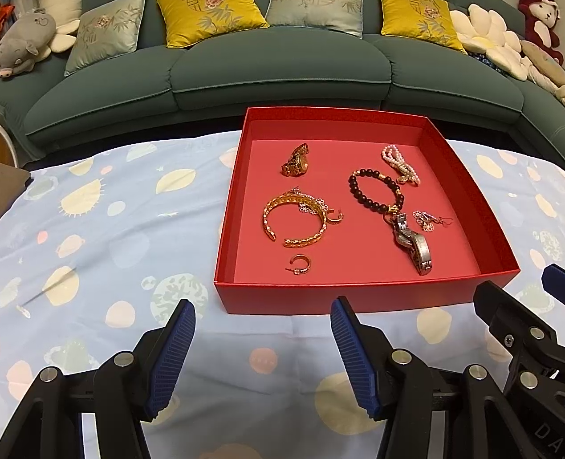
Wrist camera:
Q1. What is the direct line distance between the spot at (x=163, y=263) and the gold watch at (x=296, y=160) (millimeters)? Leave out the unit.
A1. 177

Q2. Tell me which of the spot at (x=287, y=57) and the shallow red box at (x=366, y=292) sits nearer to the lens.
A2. shallow red box at (x=366, y=292)

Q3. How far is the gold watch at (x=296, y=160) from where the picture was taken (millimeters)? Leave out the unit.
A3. 299

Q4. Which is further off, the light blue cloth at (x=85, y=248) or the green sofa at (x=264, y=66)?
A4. green sofa

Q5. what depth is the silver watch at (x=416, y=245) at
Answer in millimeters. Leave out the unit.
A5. 219

